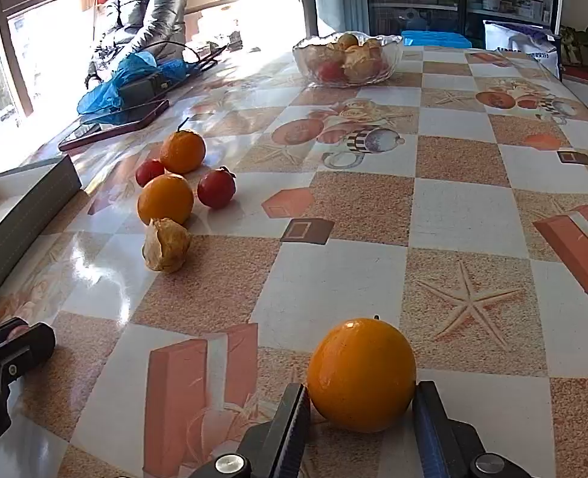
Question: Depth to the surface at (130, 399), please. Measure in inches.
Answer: 5.4 in

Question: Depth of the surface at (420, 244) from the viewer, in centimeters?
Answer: 17.6 cm

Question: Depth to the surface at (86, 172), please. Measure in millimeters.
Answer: 344 mm

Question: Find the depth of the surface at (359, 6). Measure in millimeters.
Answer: 1393 mm

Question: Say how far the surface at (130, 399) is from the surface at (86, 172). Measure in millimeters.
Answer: 289 mm

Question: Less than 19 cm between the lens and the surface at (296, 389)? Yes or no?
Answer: Yes

